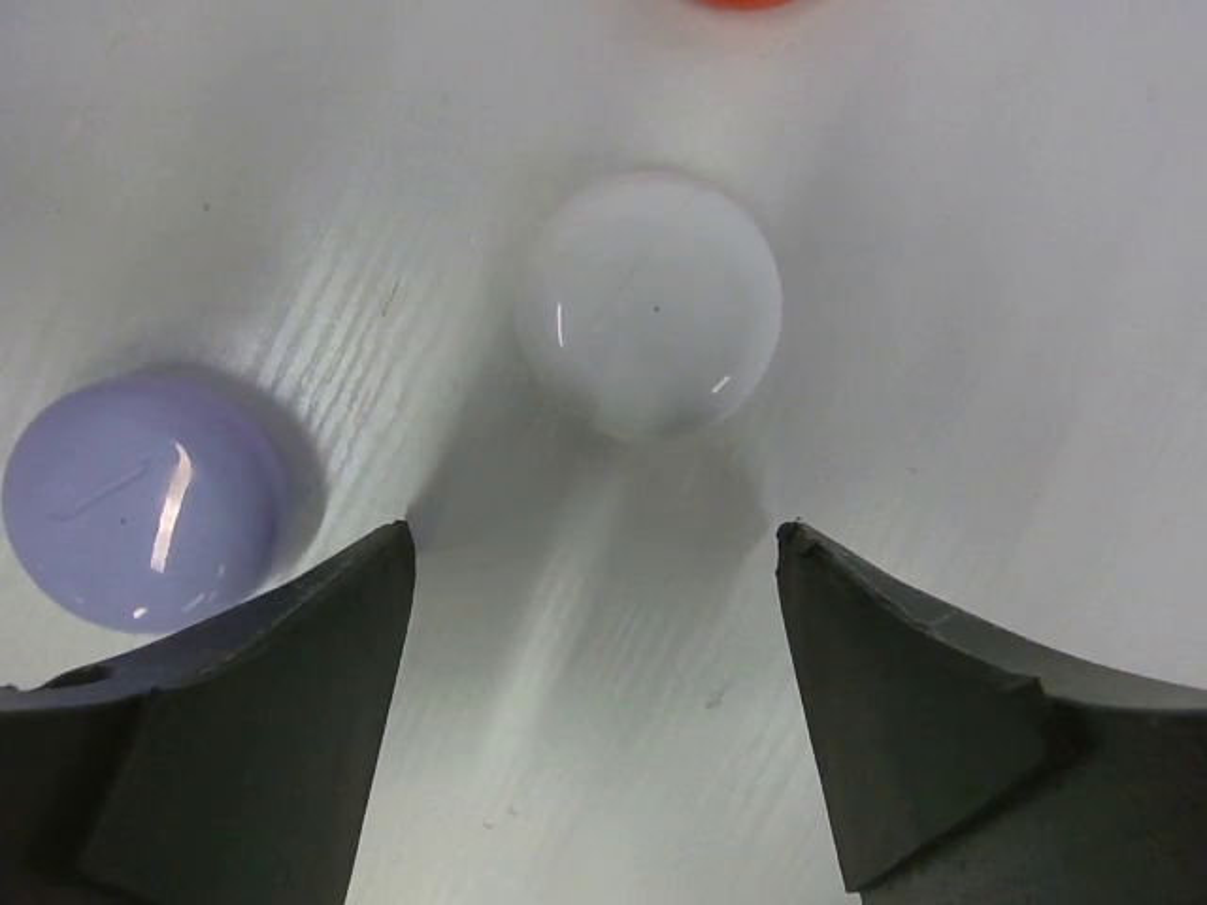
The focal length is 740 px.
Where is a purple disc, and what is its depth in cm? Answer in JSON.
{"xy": [149, 494], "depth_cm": 13.2}
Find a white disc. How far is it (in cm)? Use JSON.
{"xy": [651, 302], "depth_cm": 12.9}
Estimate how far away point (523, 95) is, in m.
0.140
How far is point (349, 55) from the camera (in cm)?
13.7
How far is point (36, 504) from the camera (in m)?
0.131
